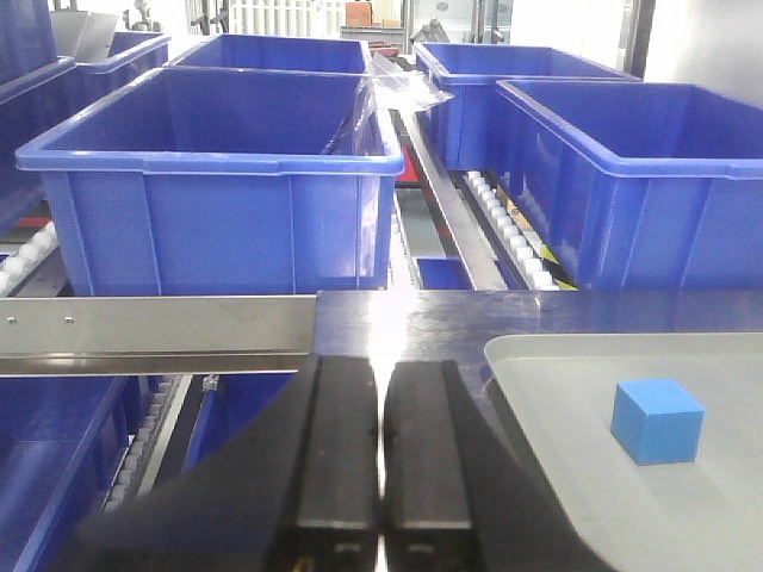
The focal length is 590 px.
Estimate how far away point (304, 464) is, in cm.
8.4
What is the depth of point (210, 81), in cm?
95.1
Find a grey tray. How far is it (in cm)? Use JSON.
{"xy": [684, 517], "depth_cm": 30.3}
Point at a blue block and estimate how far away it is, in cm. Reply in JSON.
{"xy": [656, 417], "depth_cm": 32.7}
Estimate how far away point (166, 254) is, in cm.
59.0
